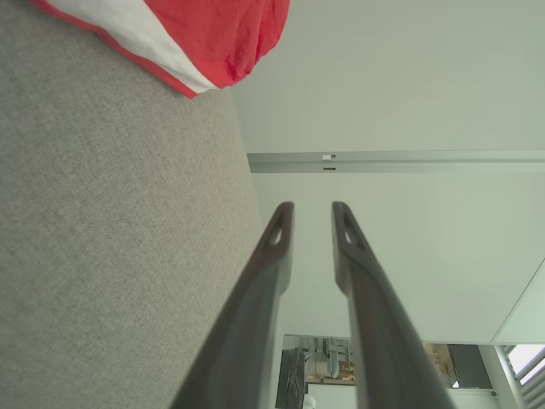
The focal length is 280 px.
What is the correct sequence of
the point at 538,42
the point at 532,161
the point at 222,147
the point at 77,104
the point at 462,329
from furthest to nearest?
the point at 462,329
the point at 532,161
the point at 538,42
the point at 222,147
the point at 77,104

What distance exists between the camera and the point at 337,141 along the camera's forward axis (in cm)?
70.7

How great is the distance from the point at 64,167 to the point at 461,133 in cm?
75.2

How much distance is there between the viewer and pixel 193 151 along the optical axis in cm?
24.7

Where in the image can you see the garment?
(213,39)

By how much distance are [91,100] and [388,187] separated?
74.5 centimetres

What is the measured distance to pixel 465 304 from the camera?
3.254 feet

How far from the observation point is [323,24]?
1.805ft

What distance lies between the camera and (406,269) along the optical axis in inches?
37.63

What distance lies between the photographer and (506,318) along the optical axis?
986 millimetres

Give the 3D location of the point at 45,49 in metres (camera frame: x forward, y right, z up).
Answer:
(0.129, -0.102, 0.070)

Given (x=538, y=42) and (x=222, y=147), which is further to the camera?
(x=538, y=42)

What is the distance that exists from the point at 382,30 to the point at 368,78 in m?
0.098

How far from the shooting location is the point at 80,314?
15.5 centimetres

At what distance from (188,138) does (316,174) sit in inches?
22.88

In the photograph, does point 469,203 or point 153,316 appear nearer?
point 153,316

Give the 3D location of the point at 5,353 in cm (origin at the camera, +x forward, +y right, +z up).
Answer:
(12.4, -11.2, -6.3)

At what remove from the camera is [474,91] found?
556 mm
